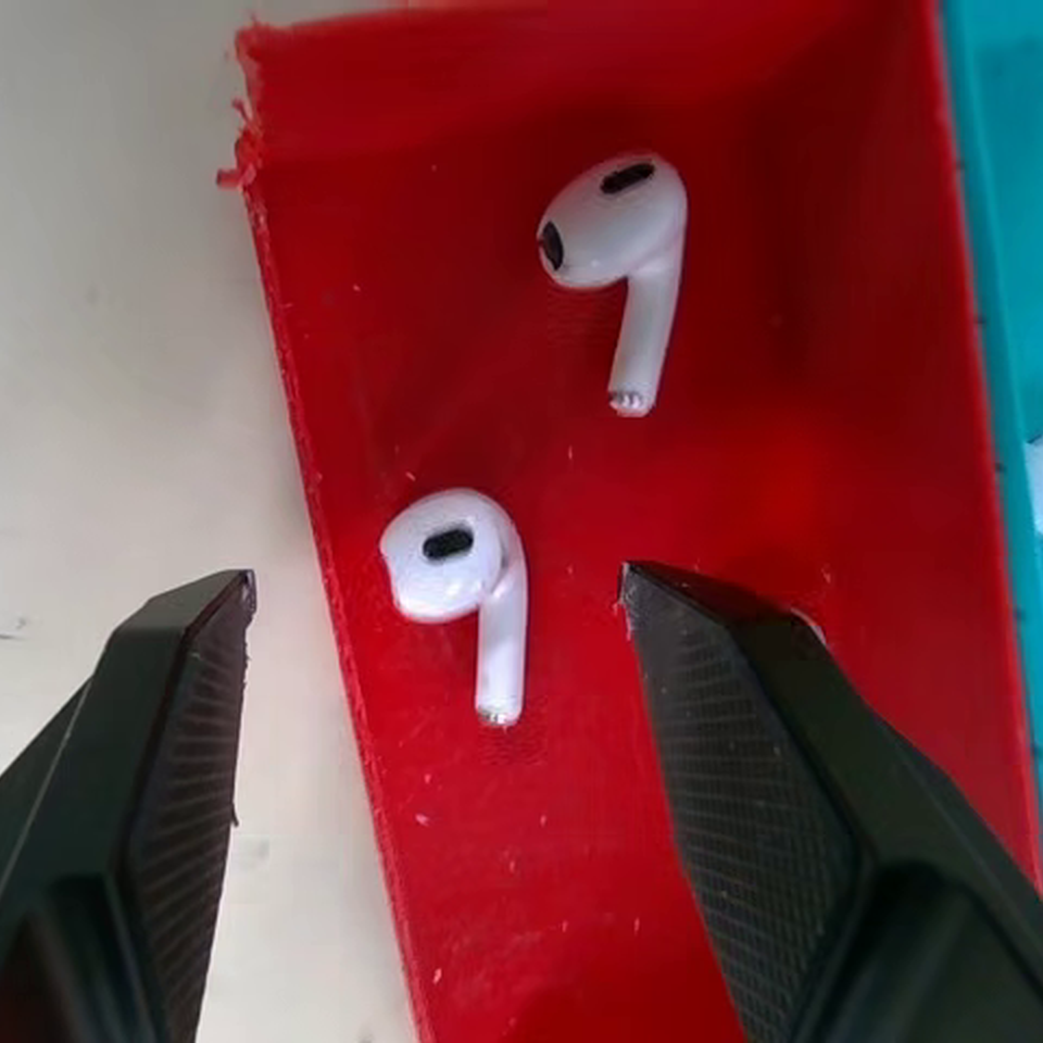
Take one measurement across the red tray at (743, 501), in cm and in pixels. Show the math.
Actual size: about 9.2 cm
Edge pixels: (319, 556), (993, 470)
Apparent size = sqrt((993 - 319)^2 + (556 - 470)^2) = 679 px
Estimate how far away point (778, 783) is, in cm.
6.6
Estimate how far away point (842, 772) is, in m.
0.061
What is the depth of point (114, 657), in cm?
7.6
